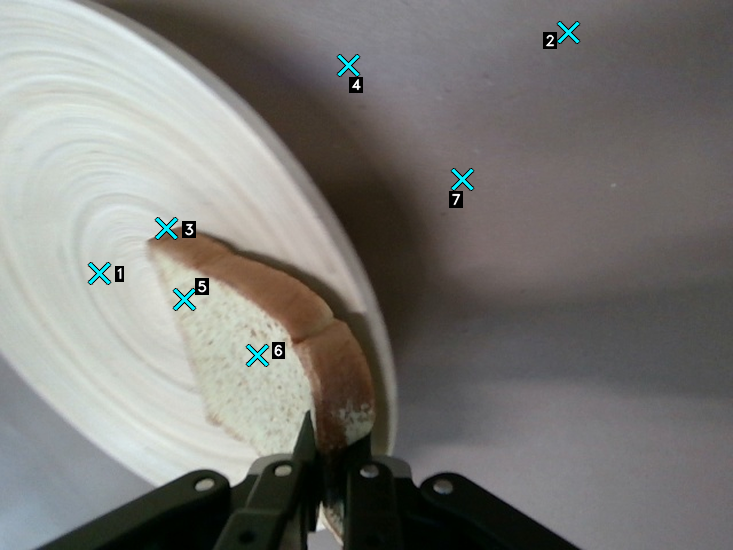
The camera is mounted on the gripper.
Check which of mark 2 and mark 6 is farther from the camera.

Mark 6 is further away.

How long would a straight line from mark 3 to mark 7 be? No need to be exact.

About 140 millimeters apart.

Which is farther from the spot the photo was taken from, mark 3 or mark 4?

Farther: mark 3

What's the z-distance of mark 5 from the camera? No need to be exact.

The depth is 185 millimeters.

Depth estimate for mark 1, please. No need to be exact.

255 millimeters or so.

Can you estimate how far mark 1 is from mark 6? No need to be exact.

Around 151 millimeters, point to point.

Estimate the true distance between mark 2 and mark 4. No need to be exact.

They're about 71 millimeters apart.

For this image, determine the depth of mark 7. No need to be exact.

160 millimeters or so.

